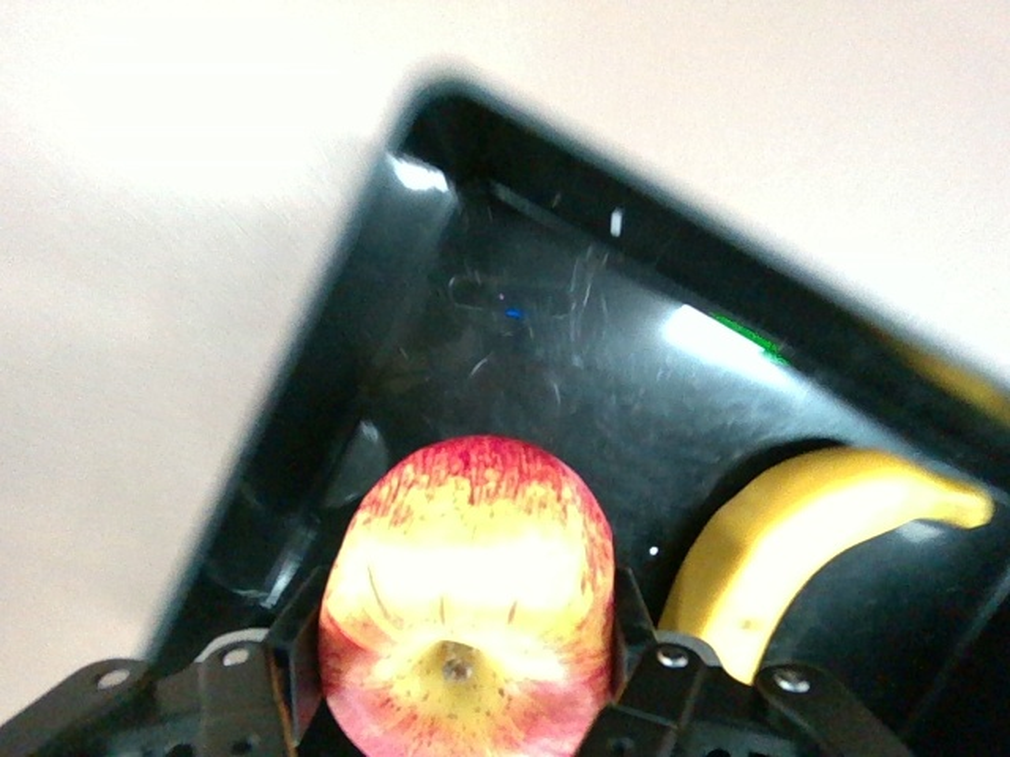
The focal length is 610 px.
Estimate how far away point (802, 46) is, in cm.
24.0
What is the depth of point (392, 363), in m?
0.263
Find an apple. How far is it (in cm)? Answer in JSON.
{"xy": [467, 600], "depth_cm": 11.8}
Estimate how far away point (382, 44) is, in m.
0.244
